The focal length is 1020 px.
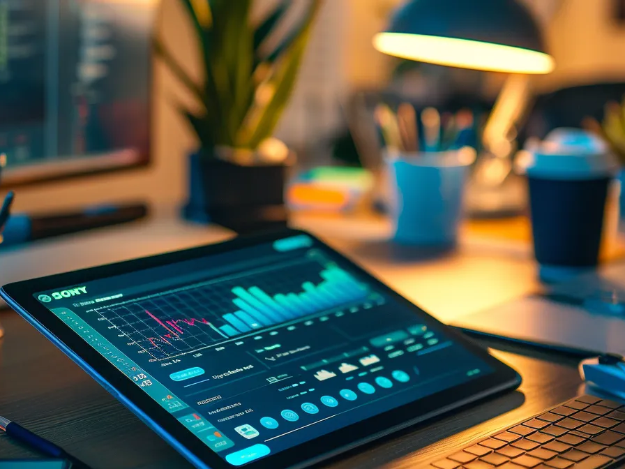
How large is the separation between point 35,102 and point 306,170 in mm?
658

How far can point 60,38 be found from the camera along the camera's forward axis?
121 cm

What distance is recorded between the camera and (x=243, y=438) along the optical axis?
66 centimetres

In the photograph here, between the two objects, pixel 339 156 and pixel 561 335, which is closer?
pixel 561 335

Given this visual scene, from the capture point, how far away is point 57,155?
1.24 metres

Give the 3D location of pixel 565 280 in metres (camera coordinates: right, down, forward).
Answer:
(0.29, 0.05, 1.19)

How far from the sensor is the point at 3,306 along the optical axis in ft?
3.37

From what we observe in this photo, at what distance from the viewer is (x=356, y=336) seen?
2.71ft

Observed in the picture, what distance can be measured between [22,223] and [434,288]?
0.52m

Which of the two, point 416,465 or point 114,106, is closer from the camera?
point 416,465

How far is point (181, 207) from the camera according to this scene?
155 centimetres

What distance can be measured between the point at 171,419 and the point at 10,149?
62 cm

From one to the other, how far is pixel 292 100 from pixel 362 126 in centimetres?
18

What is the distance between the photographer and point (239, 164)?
1.41 metres

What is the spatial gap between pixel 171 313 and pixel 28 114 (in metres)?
0.52

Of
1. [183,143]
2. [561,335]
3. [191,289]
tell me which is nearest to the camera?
[191,289]

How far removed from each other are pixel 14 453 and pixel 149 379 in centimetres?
10

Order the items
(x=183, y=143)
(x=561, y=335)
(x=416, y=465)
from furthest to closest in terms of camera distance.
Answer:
(x=183, y=143) → (x=561, y=335) → (x=416, y=465)

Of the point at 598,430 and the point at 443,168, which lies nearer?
the point at 598,430

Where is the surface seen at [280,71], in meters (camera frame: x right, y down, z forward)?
(-0.05, -0.24, 1.51)

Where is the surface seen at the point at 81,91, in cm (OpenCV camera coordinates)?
(-29, -18, 126)

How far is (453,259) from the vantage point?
131 centimetres

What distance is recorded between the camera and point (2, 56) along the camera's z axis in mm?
1144
